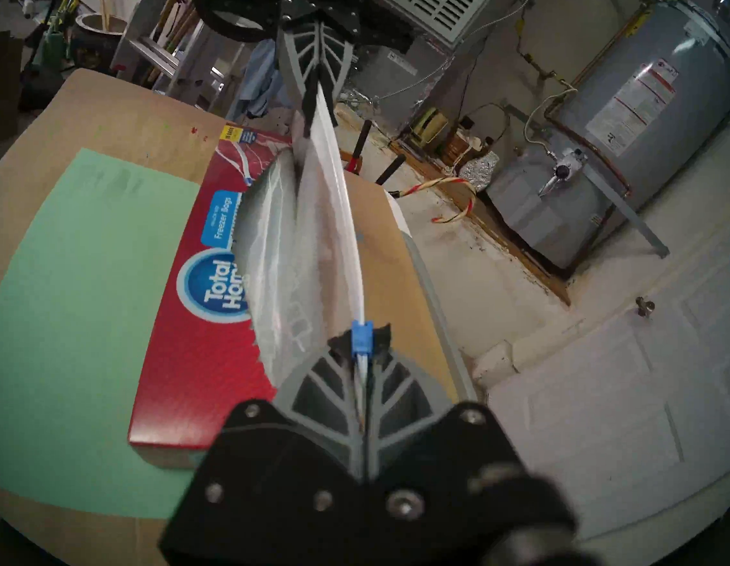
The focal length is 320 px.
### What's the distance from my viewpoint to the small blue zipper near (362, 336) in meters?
about 0.12 m

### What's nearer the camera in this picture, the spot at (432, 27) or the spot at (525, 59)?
the spot at (432, 27)

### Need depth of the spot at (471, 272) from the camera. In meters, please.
about 1.46 m

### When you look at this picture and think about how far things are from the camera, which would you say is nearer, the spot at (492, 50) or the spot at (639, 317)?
the spot at (639, 317)

